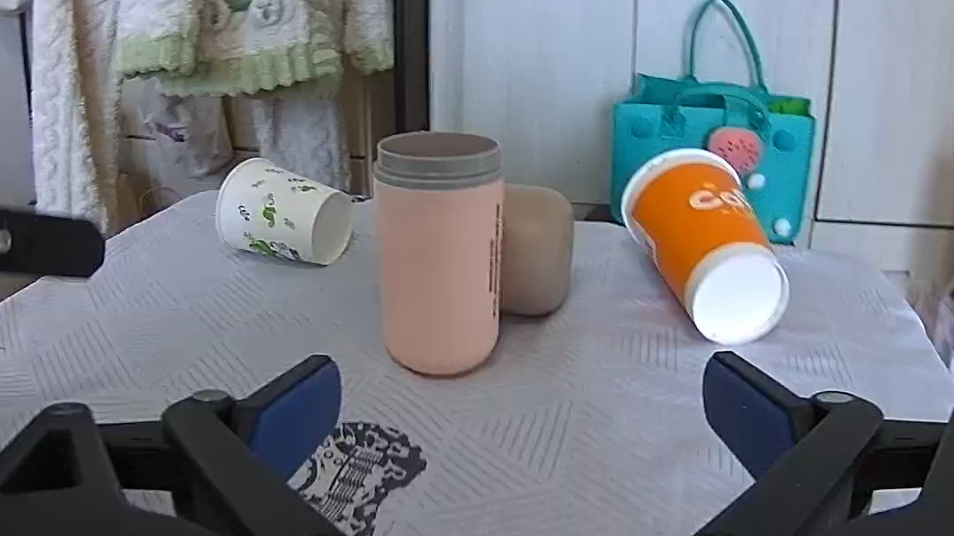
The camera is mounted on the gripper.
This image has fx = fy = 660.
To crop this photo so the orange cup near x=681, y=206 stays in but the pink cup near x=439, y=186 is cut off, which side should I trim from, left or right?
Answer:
left
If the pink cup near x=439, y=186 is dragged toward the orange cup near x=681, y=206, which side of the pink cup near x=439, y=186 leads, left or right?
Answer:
right
